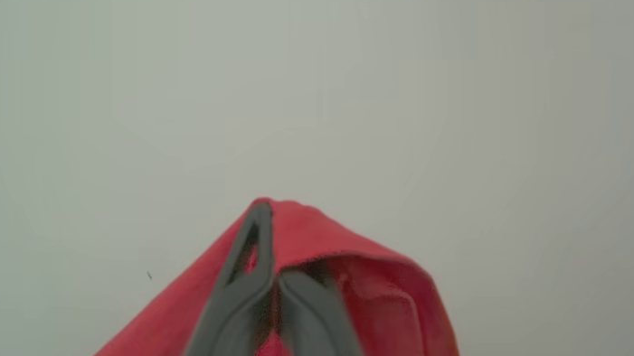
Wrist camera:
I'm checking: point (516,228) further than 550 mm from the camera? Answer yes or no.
No
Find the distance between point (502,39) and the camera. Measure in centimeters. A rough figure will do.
Depth: 33 cm.
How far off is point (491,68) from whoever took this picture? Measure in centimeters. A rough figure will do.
34 cm, roughly.
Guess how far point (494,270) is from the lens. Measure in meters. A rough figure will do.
I'd estimate 0.36 m.
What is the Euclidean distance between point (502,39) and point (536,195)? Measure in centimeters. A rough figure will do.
Around 12 cm, point to point.
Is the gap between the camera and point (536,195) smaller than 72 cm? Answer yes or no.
Yes
